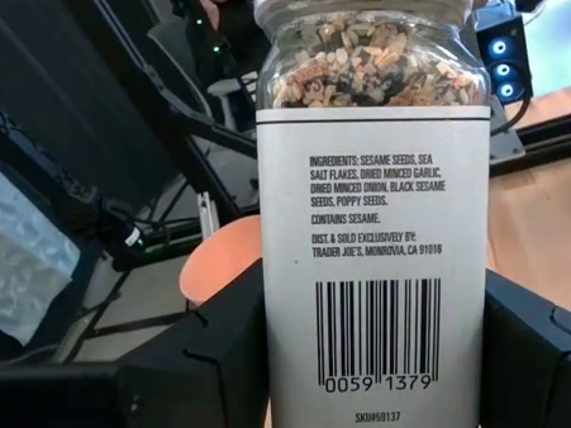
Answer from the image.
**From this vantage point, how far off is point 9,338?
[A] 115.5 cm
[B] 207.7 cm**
[B] 207.7 cm

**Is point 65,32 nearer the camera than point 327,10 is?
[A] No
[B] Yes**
[A] No

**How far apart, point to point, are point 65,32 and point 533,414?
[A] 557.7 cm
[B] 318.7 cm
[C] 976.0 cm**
[B] 318.7 cm

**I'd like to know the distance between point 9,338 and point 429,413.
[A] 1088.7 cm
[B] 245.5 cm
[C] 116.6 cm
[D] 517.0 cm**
[B] 245.5 cm

